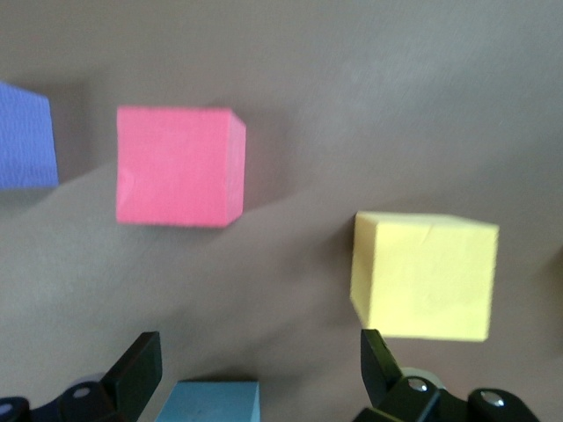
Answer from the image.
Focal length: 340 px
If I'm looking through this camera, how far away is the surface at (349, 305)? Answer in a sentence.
In this image, the depth of the surface at (349, 305) is roughly 23.8 centimeters.
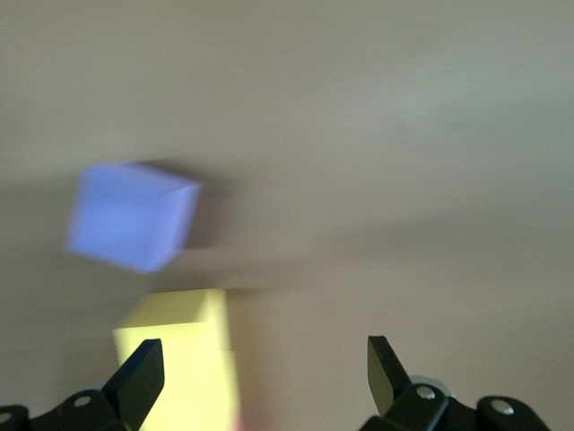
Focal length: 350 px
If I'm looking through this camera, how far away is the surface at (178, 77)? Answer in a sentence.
In this image, the depth of the surface at (178, 77) is roughly 27.4 centimeters.
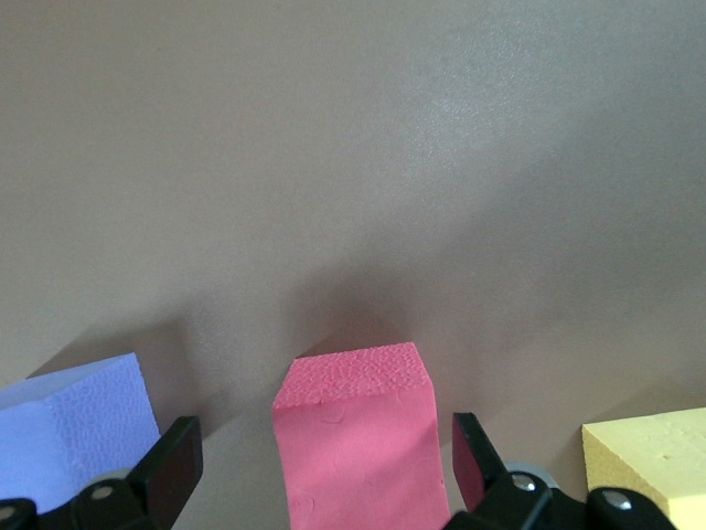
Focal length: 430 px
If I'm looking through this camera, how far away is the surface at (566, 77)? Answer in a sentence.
In this image, the depth of the surface at (566, 77) is roughly 19.5 centimeters.
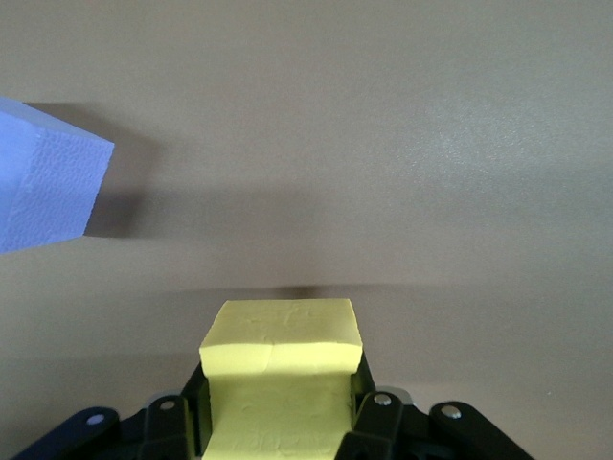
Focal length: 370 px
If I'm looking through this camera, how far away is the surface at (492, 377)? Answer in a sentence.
In this image, the depth of the surface at (492, 377) is roughly 22.9 centimeters.
